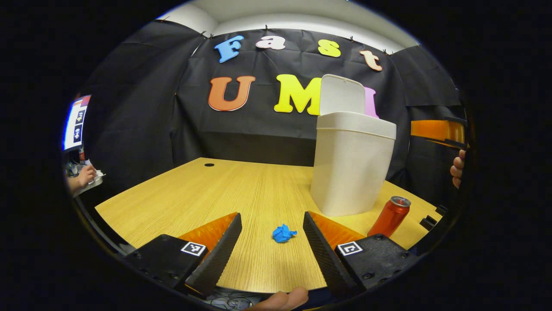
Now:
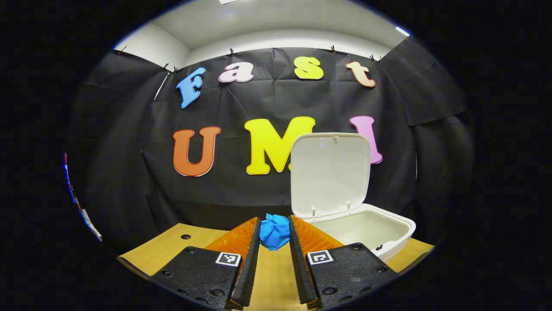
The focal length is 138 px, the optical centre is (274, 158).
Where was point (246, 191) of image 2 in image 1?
[270, 124]
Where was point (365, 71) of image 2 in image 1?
[375, 58]
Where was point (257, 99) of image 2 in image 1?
[287, 62]
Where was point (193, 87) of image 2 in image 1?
[232, 49]
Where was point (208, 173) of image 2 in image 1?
[240, 108]
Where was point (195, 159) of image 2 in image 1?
[230, 97]
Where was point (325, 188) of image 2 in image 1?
[336, 105]
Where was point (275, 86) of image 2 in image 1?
[302, 55]
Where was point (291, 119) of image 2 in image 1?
[312, 78]
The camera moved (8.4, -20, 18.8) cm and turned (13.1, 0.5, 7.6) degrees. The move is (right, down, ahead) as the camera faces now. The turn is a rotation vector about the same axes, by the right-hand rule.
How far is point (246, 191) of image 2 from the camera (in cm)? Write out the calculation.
Same point in image 1: (270, 124)
Lens distortion: too large to triangulate
Depth by eye ~ 59.0 cm
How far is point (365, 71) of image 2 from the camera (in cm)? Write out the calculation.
Same point in image 1: (375, 58)
Lens distortion: too large to triangulate
Depth by eye ~ 61.4 cm
